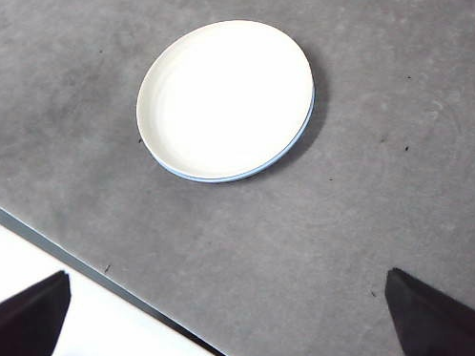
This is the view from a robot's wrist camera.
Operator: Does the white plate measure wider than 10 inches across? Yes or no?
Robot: No
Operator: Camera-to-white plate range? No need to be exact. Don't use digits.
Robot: Twenty inches
